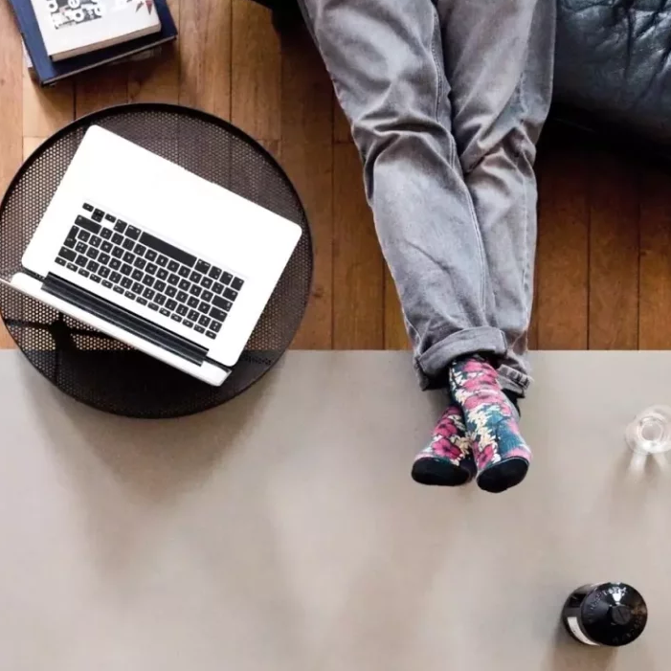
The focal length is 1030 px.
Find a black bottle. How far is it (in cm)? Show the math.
Pixel: (606, 614)
Opposite edges: (563, 615), (646, 614)
Span in the image = sqrt((646 - 563)**2 + (615 - 614)**2) = 83 px
True span ~ 11.9 cm
Depth = focal length * true span / span in the image = 1030 * 11.9 / 83 = 147.7 cm
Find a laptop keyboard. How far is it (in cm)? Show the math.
Pixel: (149, 272)
Opposite edges: (69, 232), (230, 310)
Span in the image = sqrt((230 - 69)**2 + (310 - 232)**2) = 179 px
True span ~ 26.6 cm
Depth = focal length * true span / span in the image = 1030 * 26.6 / 179 = 153.1 cm
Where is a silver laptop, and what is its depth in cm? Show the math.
Pixel: (155, 256)
Opposite edges: (49, 210), (264, 301)
Span in the image = sqrt((264 - 49)**2 + (301 - 210)**2) = 233 px
True span ~ 34.8 cm
Depth = focal length * true span / span in the image = 1030 * 34.8 / 233 = 153.8 cm
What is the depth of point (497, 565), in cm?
158.6
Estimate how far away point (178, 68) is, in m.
2.142
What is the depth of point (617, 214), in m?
2.176
